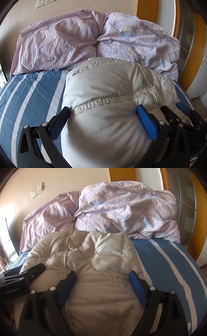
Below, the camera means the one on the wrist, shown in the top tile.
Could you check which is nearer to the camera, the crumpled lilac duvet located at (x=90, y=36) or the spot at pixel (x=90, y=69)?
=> The spot at pixel (x=90, y=69) is closer.
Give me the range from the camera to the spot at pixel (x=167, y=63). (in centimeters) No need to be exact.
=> Roughly 34cm from the viewpoint.
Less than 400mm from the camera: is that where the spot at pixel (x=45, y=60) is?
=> yes
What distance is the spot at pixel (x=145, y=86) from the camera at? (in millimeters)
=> The depth is 136mm.
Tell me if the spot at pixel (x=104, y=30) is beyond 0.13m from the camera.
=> yes
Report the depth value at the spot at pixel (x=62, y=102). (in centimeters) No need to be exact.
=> 21cm from the camera.
